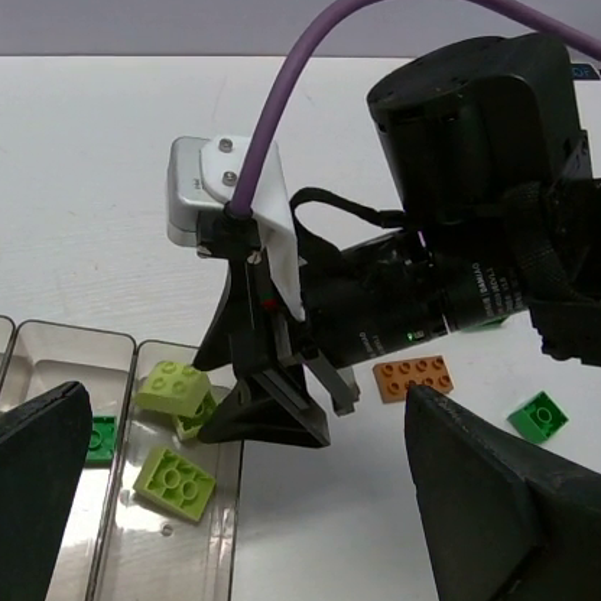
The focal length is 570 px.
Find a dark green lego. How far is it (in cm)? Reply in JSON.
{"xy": [100, 451], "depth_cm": 39.7}
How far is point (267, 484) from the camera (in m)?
0.42
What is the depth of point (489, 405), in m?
0.49
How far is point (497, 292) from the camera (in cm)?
24.5
